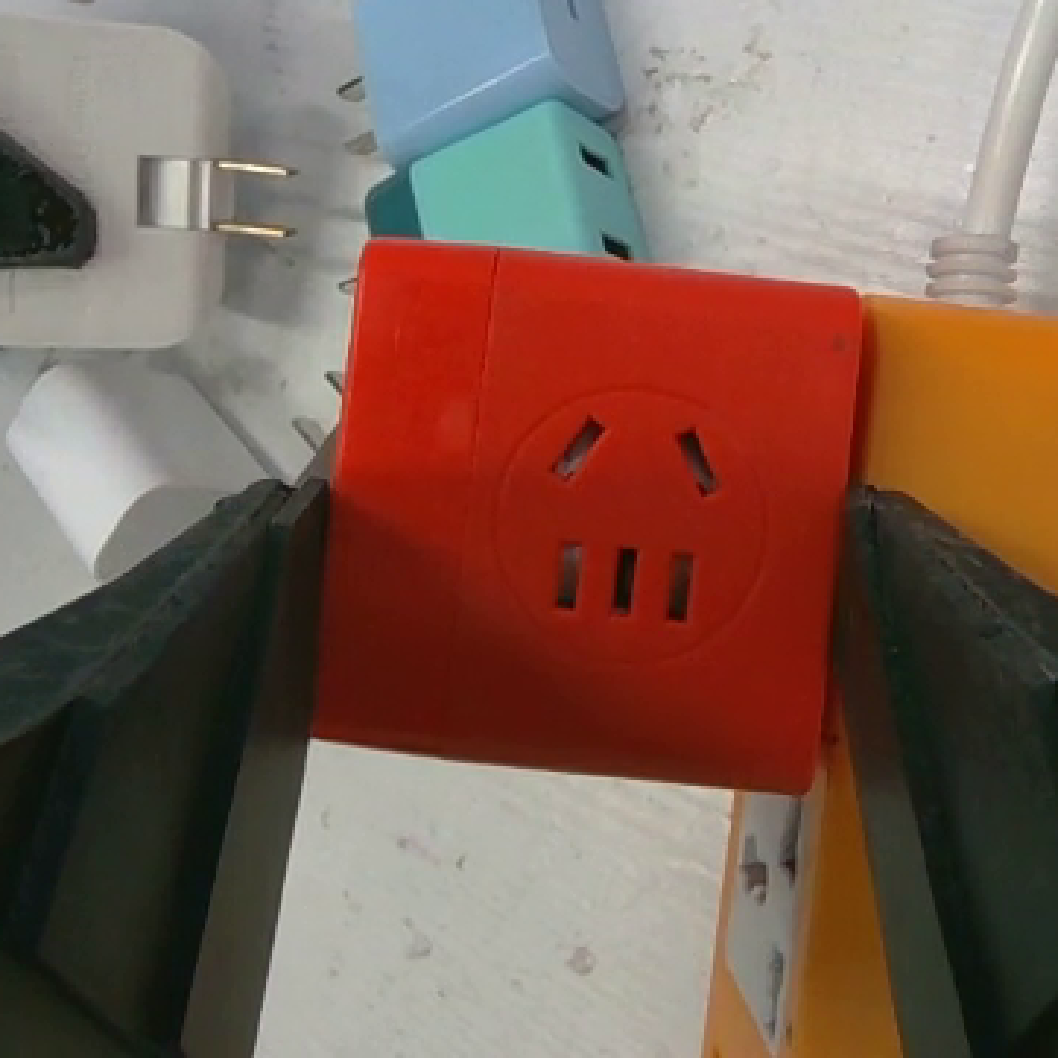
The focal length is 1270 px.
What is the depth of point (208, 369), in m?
0.296
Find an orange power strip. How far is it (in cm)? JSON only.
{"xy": [992, 428], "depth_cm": 14.9}
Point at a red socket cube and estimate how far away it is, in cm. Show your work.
Position in the image: (585, 515)
Opposite edges: (557, 769), (620, 261)
Span in pixels = sqrt((620 - 557)^2 + (769 - 261)^2) = 512 px
Real span: about 5.6 cm
Distance = focal length * real span / span in pixels = 1270 * 5.6 / 512 = 13.9 cm
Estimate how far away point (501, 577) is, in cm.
13.9
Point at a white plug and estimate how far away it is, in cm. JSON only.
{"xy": [89, 182], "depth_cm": 24.7}
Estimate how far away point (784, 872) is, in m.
0.151
